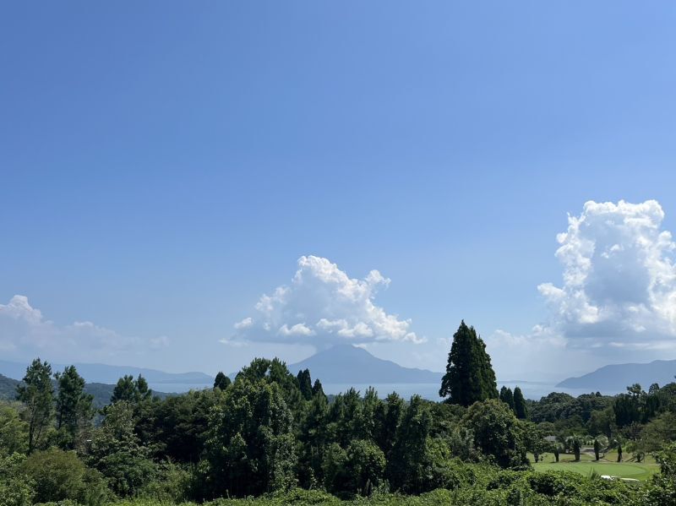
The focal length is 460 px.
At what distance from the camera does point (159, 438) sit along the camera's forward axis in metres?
33.9

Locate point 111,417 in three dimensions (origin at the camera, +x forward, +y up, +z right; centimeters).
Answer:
(3109, -1122, -1539)

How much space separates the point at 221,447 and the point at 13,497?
7104 mm

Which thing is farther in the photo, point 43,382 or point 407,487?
point 43,382

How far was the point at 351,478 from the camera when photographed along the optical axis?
17.6 meters

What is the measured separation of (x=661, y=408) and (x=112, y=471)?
180 ft

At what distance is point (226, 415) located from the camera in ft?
66.1

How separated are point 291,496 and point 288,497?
10 cm

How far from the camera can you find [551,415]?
75.1m

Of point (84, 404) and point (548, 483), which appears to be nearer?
point (548, 483)

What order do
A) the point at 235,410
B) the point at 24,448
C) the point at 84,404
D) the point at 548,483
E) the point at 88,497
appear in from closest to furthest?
the point at 548,483 < the point at 88,497 < the point at 235,410 < the point at 24,448 < the point at 84,404

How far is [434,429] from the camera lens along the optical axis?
27.4 meters

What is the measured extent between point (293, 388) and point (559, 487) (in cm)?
2719

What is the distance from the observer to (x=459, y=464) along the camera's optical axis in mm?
20281

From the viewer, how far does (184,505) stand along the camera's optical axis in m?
14.5

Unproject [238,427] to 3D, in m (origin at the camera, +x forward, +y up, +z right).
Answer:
(19.47, -7.42, -4.23)

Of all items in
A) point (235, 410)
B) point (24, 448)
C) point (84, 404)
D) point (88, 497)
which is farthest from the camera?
point (84, 404)

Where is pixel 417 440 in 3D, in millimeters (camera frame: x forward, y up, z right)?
(18406, -7562, 3185)

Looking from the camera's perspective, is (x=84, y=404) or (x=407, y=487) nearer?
(x=407, y=487)

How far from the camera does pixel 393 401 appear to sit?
65.5 feet

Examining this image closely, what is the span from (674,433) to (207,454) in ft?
119

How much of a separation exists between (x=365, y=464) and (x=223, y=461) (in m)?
5.95

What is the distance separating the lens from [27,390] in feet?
121
